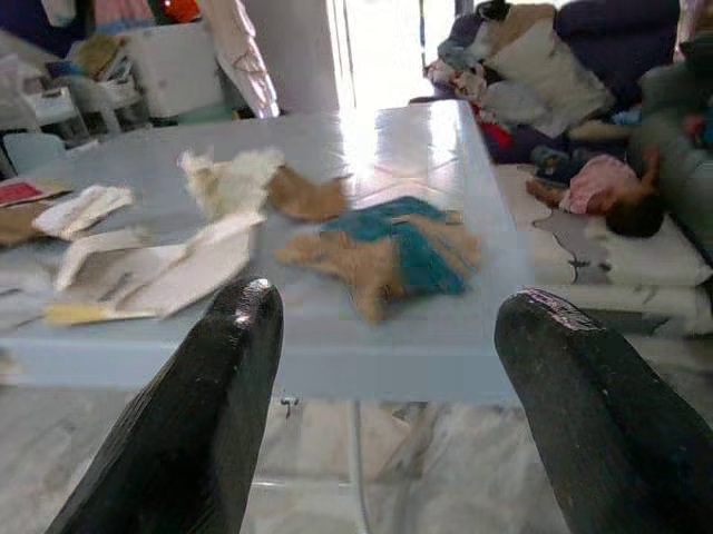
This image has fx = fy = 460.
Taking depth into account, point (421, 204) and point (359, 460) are fifty-six centimetres apart.
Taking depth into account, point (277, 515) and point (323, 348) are eighty-four centimetres apart.
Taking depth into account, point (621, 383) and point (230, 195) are forty-three centimetres apart.
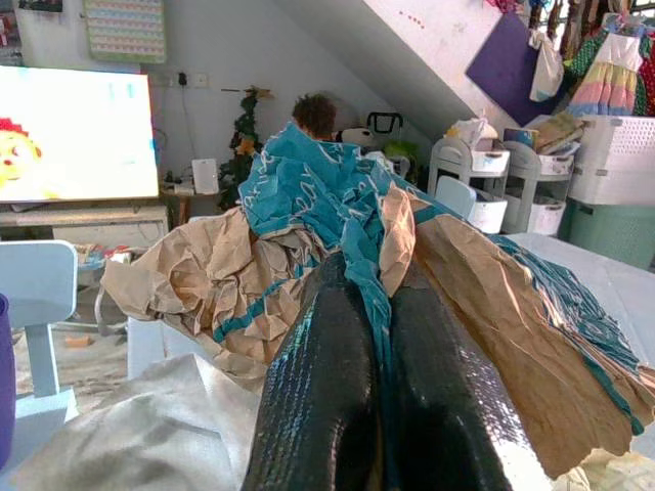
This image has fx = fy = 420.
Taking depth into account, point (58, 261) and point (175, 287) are ninety-six centimetres apart.
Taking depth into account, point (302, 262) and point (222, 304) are three centimetres apart.
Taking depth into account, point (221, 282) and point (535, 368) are nine centimetres apart.
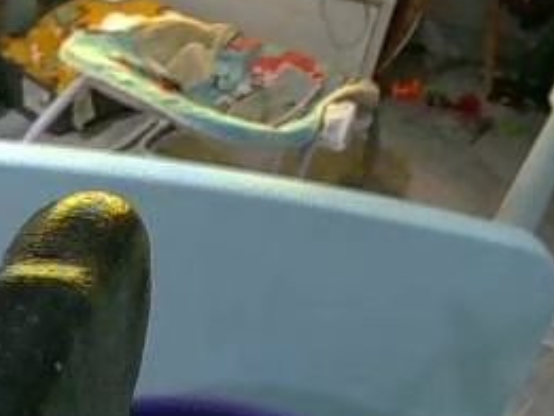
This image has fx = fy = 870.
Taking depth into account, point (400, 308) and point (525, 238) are nine centimetres apart.
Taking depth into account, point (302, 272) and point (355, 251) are three centimetres apart.
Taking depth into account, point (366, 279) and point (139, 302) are forty-one centimetres apart.
